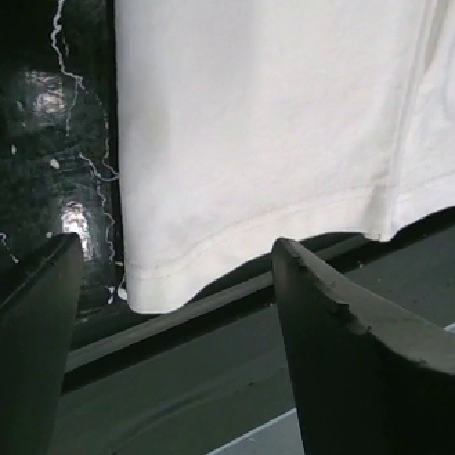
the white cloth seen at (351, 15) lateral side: Right.
